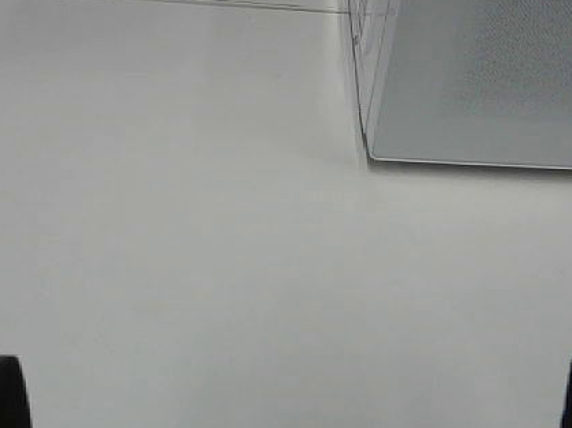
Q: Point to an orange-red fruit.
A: orange-red fruit not visible
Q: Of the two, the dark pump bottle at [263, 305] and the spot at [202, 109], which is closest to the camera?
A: can't see any dark pump bottle
Q: Find the white worktop. Give the pixel, then the depth in centimeters.
A: [165, 271], 44.3 centimeters
